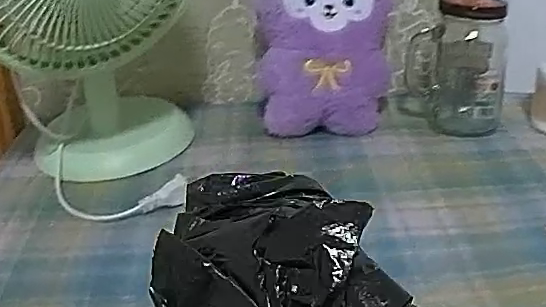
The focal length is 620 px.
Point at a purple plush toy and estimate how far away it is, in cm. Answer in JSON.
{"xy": [323, 11], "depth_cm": 59.9}
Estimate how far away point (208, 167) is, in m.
0.577
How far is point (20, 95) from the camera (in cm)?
66.5
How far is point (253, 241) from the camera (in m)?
0.133
